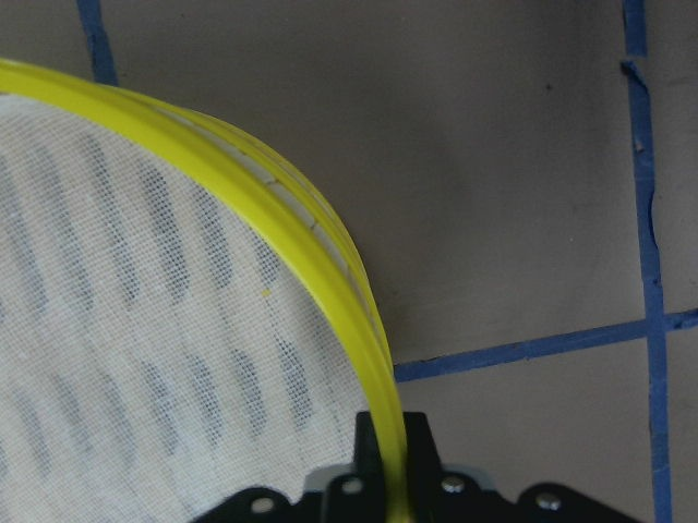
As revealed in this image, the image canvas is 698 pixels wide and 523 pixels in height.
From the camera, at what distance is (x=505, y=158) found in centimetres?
24.2

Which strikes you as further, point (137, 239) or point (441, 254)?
point (441, 254)

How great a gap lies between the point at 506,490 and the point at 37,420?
229 millimetres

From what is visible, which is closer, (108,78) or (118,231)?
(118,231)

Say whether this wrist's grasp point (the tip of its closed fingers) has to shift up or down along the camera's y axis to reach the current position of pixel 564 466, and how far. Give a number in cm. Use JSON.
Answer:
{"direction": "down", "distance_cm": 5.4}

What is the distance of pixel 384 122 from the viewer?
236 millimetres

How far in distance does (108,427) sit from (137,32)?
16.7 cm

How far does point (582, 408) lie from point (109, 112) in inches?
10.26

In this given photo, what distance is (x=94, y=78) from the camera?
226mm

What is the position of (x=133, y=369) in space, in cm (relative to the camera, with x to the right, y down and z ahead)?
(-7.7, 3.8, 17.9)

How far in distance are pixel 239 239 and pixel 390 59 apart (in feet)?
0.39

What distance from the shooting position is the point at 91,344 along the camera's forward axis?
177 mm

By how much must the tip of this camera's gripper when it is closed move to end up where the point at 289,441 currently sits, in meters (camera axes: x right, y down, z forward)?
(-0.033, 0.006, 0.018)

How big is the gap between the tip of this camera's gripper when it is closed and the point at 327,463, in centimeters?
2.9

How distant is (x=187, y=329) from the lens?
0.577ft

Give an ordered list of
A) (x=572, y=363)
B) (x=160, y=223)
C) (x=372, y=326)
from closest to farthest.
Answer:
(x=372, y=326) → (x=160, y=223) → (x=572, y=363)

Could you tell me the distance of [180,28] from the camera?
224mm

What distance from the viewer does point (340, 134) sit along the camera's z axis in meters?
0.24

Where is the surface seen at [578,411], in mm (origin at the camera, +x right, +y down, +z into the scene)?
(120, 80, 269)

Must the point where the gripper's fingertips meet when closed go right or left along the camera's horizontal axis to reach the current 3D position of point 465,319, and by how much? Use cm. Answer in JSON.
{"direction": "right", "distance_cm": 4.6}

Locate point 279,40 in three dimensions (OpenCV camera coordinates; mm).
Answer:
(-32, -99, 227)

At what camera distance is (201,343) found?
6.95 inches

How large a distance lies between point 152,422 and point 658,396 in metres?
0.25

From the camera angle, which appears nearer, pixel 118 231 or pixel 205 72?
pixel 118 231

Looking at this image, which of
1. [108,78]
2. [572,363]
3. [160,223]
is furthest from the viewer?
[572,363]

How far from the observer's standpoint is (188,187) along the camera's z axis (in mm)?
164

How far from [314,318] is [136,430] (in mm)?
78
